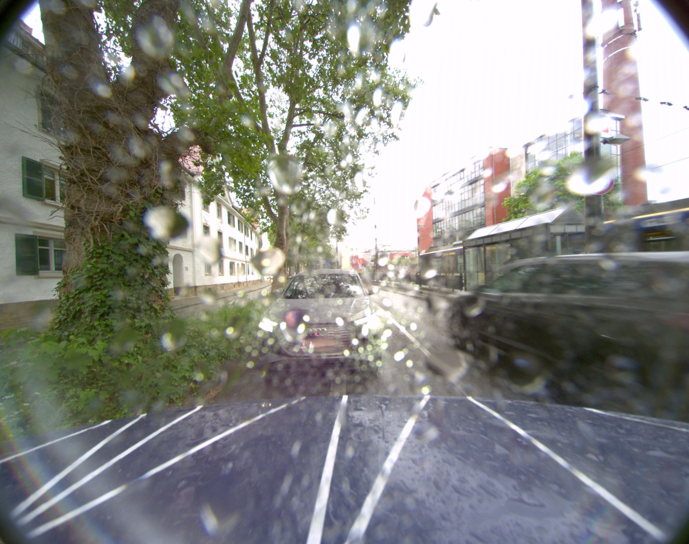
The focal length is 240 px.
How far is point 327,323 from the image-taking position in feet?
10.8

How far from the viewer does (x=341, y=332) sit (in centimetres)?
312

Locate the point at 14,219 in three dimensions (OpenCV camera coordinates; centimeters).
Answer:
(-1205, -200, 880)

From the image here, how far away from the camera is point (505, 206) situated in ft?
93.7

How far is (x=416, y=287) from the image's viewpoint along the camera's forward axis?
686 inches

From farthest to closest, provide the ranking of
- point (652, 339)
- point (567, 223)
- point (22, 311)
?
1. point (22, 311)
2. point (567, 223)
3. point (652, 339)

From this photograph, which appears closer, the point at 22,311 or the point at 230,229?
the point at 22,311

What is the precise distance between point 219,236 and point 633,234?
94.8ft

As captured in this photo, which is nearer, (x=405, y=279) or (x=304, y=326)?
(x=304, y=326)

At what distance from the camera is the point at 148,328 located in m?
3.23

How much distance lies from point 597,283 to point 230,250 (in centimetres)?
3108

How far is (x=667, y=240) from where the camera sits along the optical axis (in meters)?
6.90

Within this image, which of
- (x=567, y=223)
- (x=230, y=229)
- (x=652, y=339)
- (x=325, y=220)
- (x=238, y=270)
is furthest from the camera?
(x=238, y=270)

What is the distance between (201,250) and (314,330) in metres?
21.9

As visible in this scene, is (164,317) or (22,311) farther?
(22,311)

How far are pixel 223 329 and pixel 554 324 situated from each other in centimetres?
631

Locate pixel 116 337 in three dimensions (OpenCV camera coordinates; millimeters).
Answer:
(-2705, 740, 2858)

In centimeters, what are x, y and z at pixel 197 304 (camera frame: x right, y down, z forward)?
(-940, 190, 1533)

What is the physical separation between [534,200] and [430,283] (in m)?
18.3

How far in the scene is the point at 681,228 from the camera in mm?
6654

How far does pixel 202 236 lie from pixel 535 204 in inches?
1341

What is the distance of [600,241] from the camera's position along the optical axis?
8509 mm

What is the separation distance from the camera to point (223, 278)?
2561cm
